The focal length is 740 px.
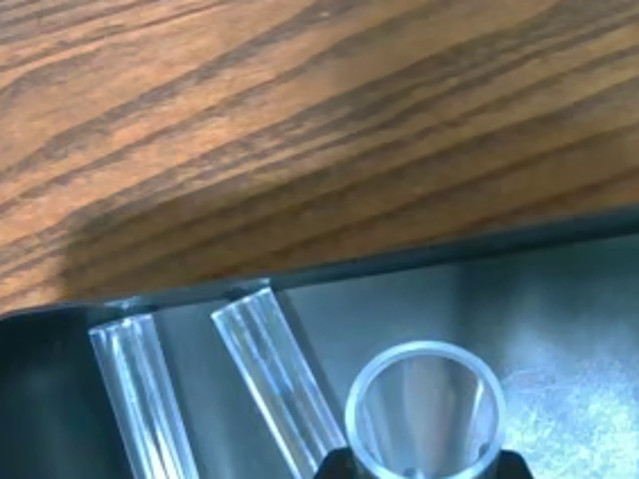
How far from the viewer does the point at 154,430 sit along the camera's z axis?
0.219m

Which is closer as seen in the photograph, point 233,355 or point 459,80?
point 459,80

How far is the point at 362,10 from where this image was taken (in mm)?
191

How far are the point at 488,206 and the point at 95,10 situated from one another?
0.123m

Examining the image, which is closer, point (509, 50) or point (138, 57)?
point (509, 50)

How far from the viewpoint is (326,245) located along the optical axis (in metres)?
0.199

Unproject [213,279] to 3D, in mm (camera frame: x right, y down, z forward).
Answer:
(-29, 11, 213)

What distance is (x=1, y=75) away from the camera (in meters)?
0.232

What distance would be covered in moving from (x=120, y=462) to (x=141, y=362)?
29mm

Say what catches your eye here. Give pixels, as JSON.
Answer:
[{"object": "upright clear test tube", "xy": [425, 446]}]

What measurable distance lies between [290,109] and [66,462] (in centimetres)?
11.1

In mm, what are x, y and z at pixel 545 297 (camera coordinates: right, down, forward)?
(57, 14, 179)

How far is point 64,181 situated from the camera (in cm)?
22.9

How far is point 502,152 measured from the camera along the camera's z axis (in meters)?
0.181

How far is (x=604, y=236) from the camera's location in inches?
6.74

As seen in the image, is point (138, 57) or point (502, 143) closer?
point (502, 143)

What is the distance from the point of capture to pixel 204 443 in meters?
0.217

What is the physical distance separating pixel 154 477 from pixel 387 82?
13.0 cm
